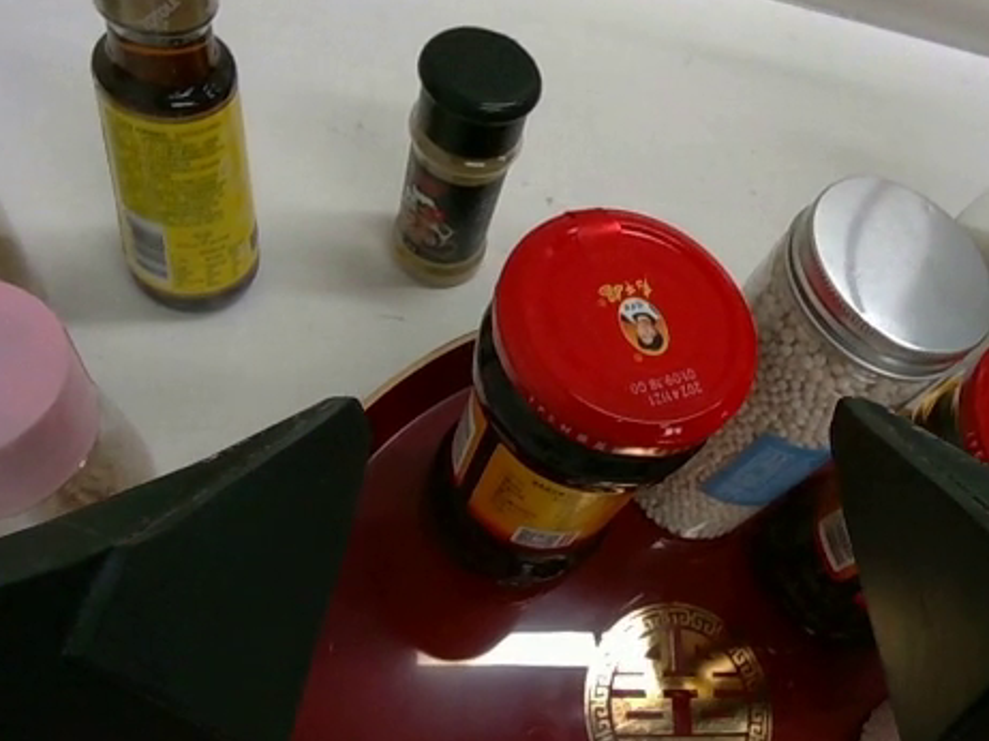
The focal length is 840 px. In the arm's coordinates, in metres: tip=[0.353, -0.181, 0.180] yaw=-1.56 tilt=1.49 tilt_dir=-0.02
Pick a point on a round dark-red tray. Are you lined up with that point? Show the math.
Round dark-red tray: pixel (446, 709)
Going straight down, the gripper lands at: (436, 639)
Gap right in the image ≈ 0.006 m
Gap up in the image ≈ -0.021 m
Image right, in the arm's axes = (cos(yaw), sin(yaw)) = (cos(-1.56), sin(-1.56)) = (0.011, -1.000)
Image up, in the arm's axes = (-sin(yaw), cos(yaw)) = (1.000, 0.011)
Move = gap right * image right + gap up * image up = 0.006 * (0.011, -1.000) + (-0.021) * (1.000, 0.011) = (-0.021, -0.006) m
Target = tip + move = (0.353, -0.181) + (-0.021, -0.006) = (0.332, -0.187) m
Length of the move = sqrt((-0.021)^2 + (-0.006)^2) = 0.022 m
Lined up (within 0.02 m)? 0.022 >= 0.02, so no
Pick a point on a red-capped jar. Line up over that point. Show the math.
Red-capped jar: pixel (617, 343)
Going straight down, the gripper lands at: (436, 639)
Gap right in the image ≈ 0.014 m
Gap up in the image ≈ 0.036 m
Image right, in the arm's axes = (cos(yaw), sin(yaw)) = (cos(-1.56), sin(-1.56)) = (0.011, -1.000)
Image up, in the arm's axes = (-sin(yaw), cos(yaw)) = (1.000, 0.011)
Move = gap right * image right + gap up * image up = 0.014 * (0.011, -1.000) + 0.036 * (1.000, 0.011) = (0.036, -0.014) m
Target = tip + move = (0.353, -0.181) + (0.036, -0.014) = (0.389, -0.195) m
Length of the move = sqrt(0.036^2 + (-0.014)^2) = 0.039 m
Lined up already (within 0.02 m)? 0.039 >= 0.02, so no
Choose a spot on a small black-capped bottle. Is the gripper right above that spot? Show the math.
Small black-capped bottle: pixel (478, 78)
Going straight down, the gripper lands at: (436, 639)
Gap right in the image ≈ -0.023 m, after correcting for the viewing angle (in raw pixels, the point is right of the landing spot)
Gap up in the image ≈ 0.150 m
Image right, in the arm's axes = (cos(yaw), sin(yaw)) = (cos(-1.56), sin(-1.56)) = (0.011, -1.000)
Image up, in the arm's axes = (-sin(yaw), cos(yaw)) = (1.000, 0.011)
Move = gap right * image right + gap up * image up = -0.023 * (0.011, -1.000) + 0.150 * (1.000, 0.011) = (0.150, 0.025) m
Target = tip + move = (0.353, -0.181) + (0.150, 0.025) = (0.503, -0.156) m
Length of the move = sqrt(0.150^2 + 0.025^2) = 0.152 m
Lined up (within 0.02 m)? 0.152 >= 0.02, so no
